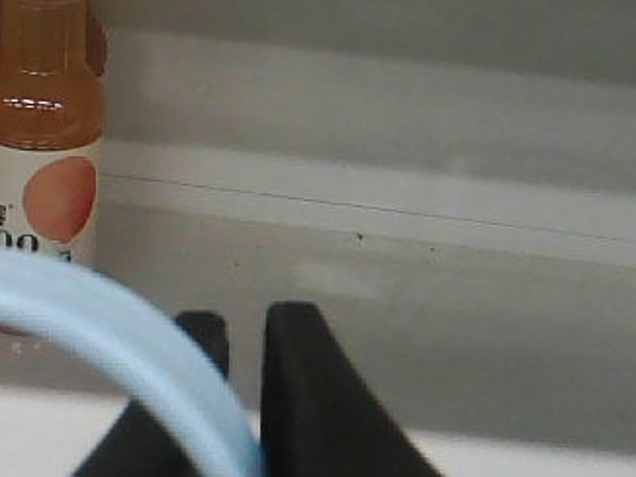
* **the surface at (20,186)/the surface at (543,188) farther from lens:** the surface at (543,188)
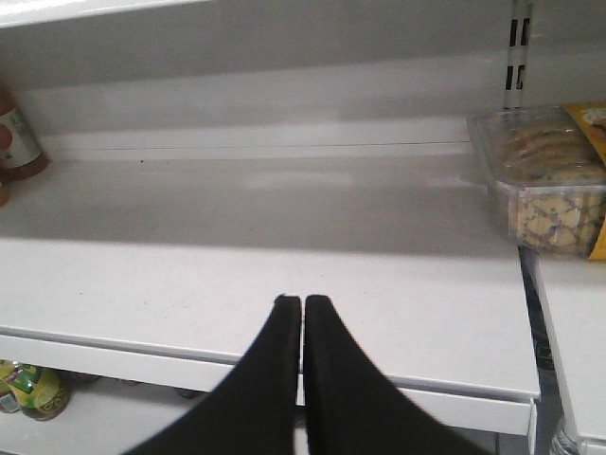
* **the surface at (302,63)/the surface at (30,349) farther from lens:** the surface at (302,63)
